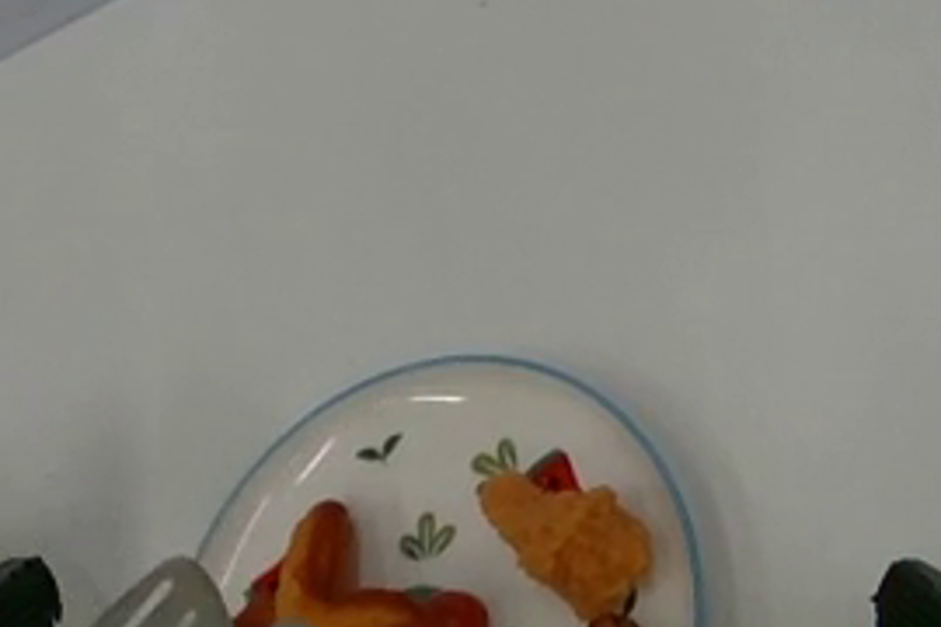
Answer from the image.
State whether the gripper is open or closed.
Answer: The gripper is open, with its dark fingertips far apart at the two sides of the view.
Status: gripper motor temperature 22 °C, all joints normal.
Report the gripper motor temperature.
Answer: The gripper motor temperature is 22 °C.
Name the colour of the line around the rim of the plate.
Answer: The line around the plate's rim is blue.
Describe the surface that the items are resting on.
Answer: They are on a plain, pale white or light grey surface.
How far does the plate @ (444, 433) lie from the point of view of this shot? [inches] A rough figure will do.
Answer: I'd say 20 in.
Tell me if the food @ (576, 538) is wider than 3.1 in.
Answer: no
